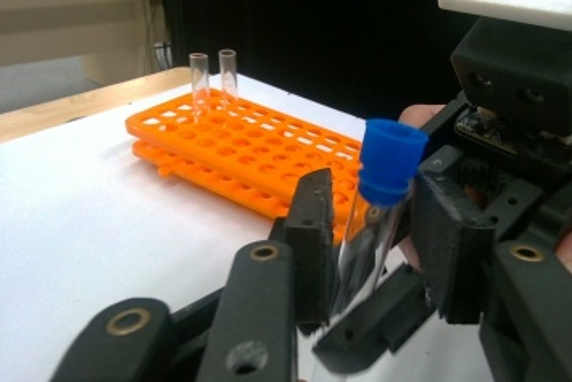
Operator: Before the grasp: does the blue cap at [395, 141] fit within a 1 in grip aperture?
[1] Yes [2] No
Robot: 1
